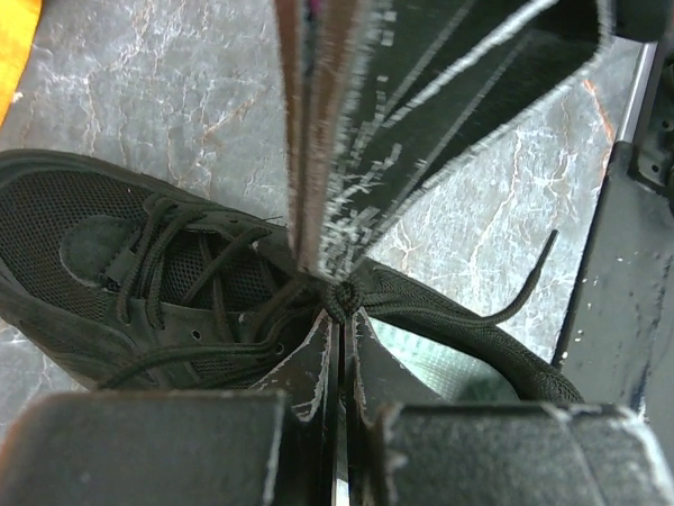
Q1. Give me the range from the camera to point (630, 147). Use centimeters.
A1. 32.6 cm

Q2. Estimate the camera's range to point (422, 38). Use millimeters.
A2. 79 mm

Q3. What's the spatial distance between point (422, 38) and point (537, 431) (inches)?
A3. 2.7 in

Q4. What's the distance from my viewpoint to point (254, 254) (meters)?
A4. 0.155 m

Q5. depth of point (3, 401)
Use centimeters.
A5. 21.4 cm

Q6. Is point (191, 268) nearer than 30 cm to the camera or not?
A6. Yes

